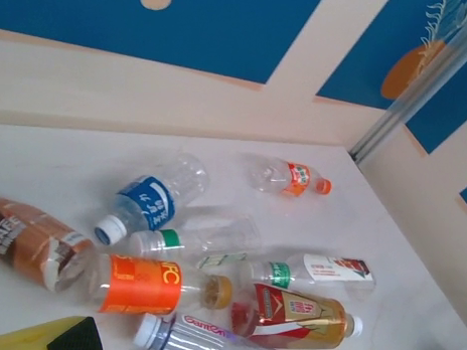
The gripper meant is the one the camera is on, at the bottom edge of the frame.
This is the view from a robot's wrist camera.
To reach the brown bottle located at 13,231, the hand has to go left.
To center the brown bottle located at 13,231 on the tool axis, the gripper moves 25.8 cm to the left and 12.1 cm down.
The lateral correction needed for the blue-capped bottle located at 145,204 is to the left.
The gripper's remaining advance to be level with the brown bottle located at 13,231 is 23.9 cm.
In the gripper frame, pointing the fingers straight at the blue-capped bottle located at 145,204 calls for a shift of 17.0 cm to the left and 14.3 cm down.
